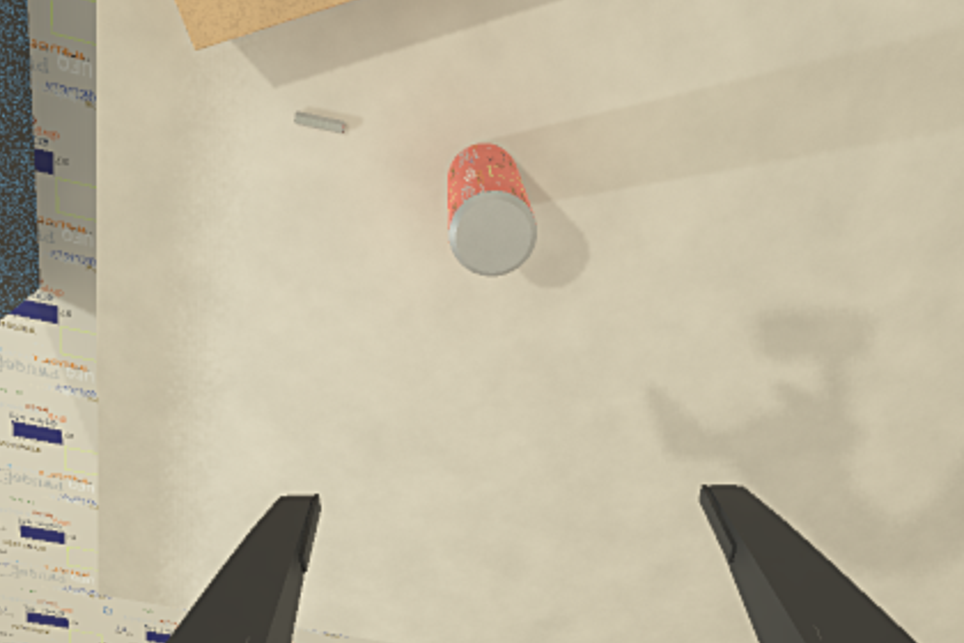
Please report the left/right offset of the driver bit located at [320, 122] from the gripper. Left 10.4 cm
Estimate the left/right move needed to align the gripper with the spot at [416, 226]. Left 3.7 cm
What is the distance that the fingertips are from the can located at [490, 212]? Approximately 29.9 cm
